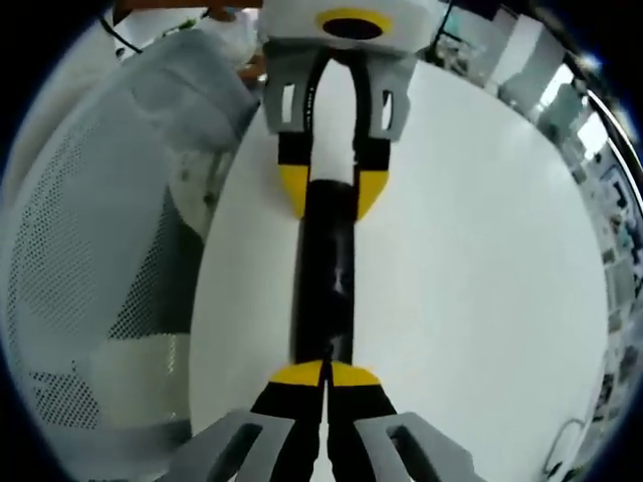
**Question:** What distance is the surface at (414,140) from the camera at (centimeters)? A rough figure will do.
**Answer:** 22 cm

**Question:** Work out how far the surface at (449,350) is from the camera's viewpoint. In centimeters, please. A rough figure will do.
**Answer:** 14 cm

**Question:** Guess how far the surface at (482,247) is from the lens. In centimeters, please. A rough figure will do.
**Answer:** 18 cm

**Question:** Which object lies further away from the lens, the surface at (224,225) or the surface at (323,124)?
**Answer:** the surface at (323,124)

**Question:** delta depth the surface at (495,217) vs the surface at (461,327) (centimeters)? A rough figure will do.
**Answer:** 4 cm

